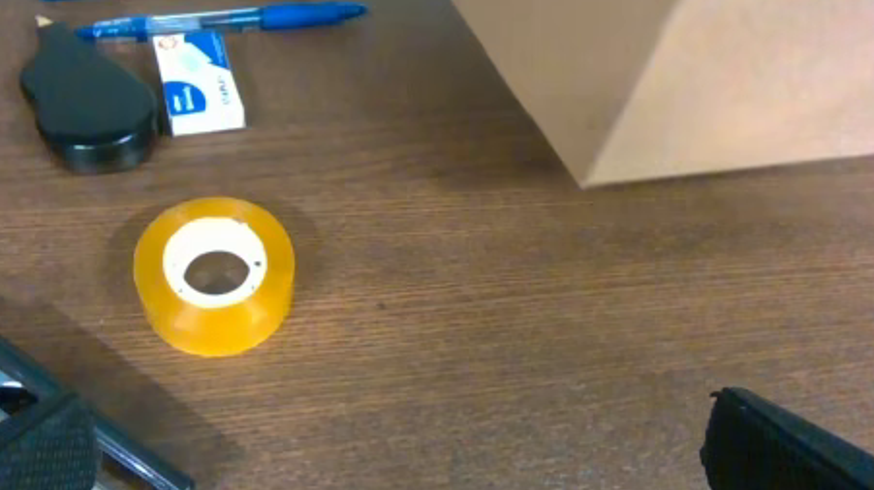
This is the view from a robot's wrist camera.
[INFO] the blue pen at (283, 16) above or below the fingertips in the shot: Above
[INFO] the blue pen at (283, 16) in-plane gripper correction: Left by 0.063 metres, up by 0.016 metres
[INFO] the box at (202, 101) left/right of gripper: Left
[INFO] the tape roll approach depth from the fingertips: 0.097 metres
